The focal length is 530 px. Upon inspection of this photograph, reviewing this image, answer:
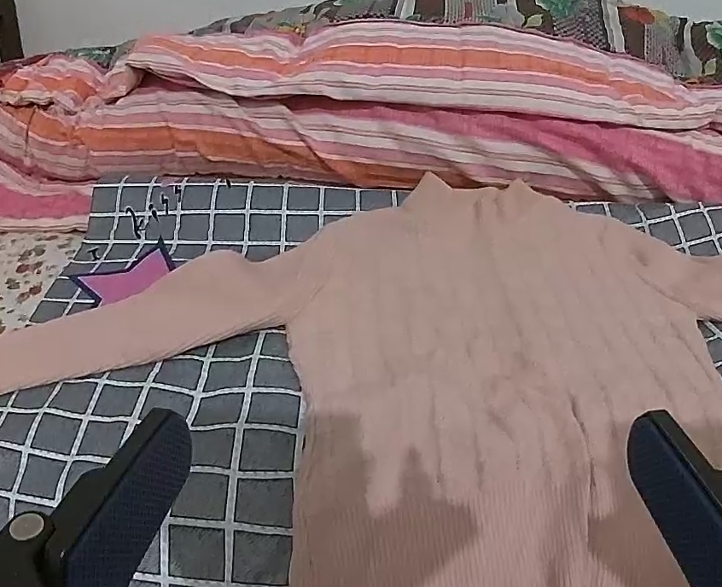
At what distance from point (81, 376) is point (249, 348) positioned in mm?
148

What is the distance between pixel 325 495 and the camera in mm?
295

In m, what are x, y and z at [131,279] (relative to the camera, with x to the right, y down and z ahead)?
(-0.243, -0.012, 0.517)

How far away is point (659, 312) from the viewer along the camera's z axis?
17.41 inches

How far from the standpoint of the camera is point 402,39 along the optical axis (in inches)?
23.47

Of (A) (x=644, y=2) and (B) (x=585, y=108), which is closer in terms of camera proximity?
(B) (x=585, y=108)

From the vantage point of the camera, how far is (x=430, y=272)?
0.51 metres

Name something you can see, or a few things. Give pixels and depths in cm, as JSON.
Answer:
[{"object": "pale pink ribbed knit sweater", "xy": [496, 380], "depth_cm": 37.7}, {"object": "grey checked bedspread", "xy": [146, 372], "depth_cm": 40.1}]

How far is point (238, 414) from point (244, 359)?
59 millimetres

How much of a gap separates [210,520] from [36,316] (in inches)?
12.11

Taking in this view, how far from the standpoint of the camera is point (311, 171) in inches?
24.76

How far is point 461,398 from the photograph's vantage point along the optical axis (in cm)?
35.3

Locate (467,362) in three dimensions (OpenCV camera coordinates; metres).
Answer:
(0.082, 0.054, 0.403)

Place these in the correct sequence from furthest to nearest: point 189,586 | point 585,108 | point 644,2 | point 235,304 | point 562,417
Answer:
point 644,2
point 585,108
point 235,304
point 562,417
point 189,586

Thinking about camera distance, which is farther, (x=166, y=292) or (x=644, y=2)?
(x=644, y=2)

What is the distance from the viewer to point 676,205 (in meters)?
0.55

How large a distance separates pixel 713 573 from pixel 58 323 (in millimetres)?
510

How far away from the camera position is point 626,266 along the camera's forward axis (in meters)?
0.50
